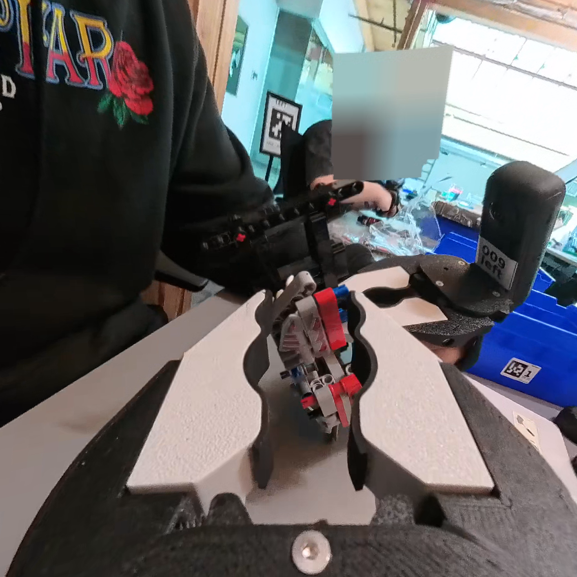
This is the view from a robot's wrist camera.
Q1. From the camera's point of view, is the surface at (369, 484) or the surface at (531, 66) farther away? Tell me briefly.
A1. It would be the surface at (531, 66).

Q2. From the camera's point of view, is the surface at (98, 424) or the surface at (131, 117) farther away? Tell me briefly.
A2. It would be the surface at (131, 117).

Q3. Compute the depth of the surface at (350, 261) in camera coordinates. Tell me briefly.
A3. I'd estimate 361mm.

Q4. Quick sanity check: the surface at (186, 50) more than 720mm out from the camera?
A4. No

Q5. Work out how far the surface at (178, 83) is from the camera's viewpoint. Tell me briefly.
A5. Its depth is about 341mm.

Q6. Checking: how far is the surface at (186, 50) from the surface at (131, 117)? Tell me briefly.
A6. Around 96mm, point to point.

